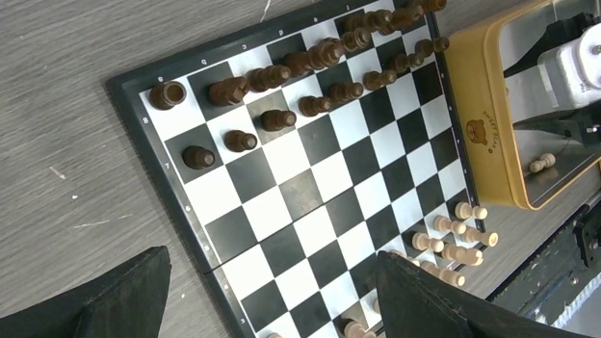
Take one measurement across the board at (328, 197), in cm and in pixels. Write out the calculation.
Physical size ≈ 27.9 cm
Edges: (262, 23), (379, 331)
Size in the image = √((379 − 262)² + (331 − 23)²) = 329 px
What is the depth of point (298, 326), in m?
0.339
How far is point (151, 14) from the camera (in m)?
0.272
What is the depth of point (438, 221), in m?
0.394
